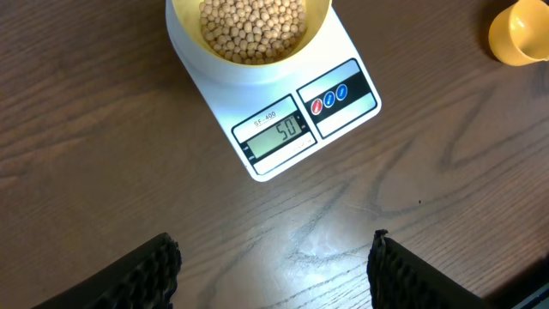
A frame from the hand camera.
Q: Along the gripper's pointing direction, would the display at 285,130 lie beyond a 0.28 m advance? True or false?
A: false
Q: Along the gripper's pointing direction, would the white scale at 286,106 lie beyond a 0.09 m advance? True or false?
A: true
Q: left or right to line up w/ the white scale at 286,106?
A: right
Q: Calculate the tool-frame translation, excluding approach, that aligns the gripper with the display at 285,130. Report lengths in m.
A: 0.009 right, then 0.025 down
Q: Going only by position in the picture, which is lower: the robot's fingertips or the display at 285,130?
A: the robot's fingertips
